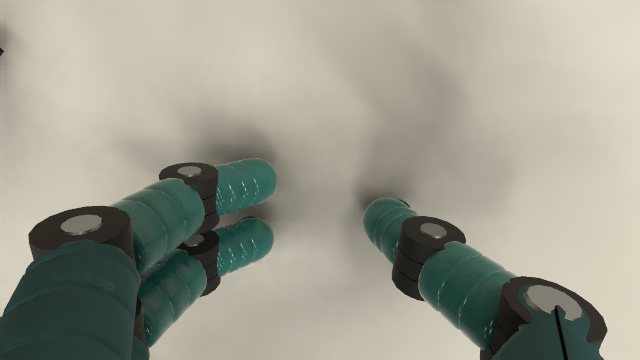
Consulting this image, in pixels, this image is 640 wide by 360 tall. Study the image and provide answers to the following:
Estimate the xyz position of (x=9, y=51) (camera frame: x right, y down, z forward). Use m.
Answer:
(-0.100, -0.041, 0.115)

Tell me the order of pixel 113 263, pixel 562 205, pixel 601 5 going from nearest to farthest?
pixel 113 263
pixel 601 5
pixel 562 205

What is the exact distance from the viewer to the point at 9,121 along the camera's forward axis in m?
0.12

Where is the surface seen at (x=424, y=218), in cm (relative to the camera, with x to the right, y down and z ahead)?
(3.2, 1.2, 11.1)

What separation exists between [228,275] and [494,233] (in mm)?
108

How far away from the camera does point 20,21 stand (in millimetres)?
112

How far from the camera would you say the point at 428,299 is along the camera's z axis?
3.79 inches

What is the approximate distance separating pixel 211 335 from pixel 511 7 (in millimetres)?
171

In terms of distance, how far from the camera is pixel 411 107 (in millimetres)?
121

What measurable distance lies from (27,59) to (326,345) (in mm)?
158

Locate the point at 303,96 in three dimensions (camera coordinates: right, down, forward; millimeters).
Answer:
(-6, -28, 120)

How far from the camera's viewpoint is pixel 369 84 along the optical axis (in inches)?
4.65

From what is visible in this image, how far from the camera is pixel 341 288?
15.1 centimetres

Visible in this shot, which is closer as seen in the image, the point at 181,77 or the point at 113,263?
the point at 113,263

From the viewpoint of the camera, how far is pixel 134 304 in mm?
65

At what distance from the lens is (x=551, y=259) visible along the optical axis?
0.472ft

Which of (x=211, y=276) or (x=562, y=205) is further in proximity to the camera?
(x=562, y=205)

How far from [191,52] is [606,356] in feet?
0.71

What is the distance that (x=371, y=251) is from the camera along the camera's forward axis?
0.470 ft

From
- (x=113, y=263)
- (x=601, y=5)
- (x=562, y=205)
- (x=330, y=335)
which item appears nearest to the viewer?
(x=113, y=263)

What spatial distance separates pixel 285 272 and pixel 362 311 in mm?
38

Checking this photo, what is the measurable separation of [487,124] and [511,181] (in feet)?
0.08

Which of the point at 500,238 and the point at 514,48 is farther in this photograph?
the point at 500,238
